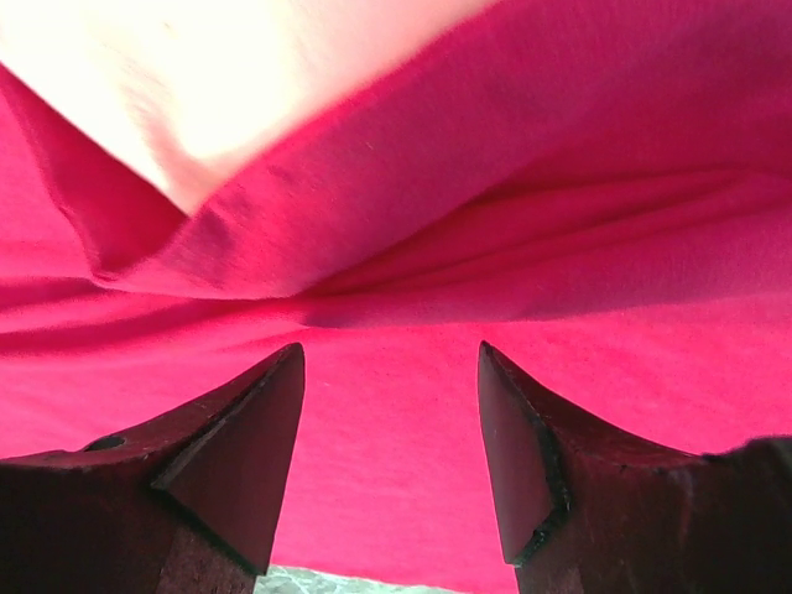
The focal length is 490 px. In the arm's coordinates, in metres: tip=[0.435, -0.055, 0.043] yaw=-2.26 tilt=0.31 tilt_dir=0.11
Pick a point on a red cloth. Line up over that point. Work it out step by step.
Red cloth: pixel (562, 188)
Going straight down, the gripper lands at: (407, 303)
Offset right in the picture ≈ 0.043 m
Offset up in the picture ≈ 0.051 m
Picture right, in the arm's axes = (cos(yaw), sin(yaw)) = (cos(-2.26), sin(-2.26)) = (-0.636, -0.772)
Picture up, in the arm's axes = (-sin(yaw), cos(yaw)) = (0.772, -0.636)
Move = offset right × picture right + offset up × picture up = 0.043 × (-0.636, -0.772) + 0.051 × (0.772, -0.636) = (0.012, -0.066) m
Goal = tip + move = (0.435, -0.055) + (0.012, -0.066) = (0.447, -0.121) m
Distance to move = √(0.012² + (-0.066)²) = 0.067 m
Lined up before moving (within 0.02 m)? 0.067 ≥ 0.02, so no
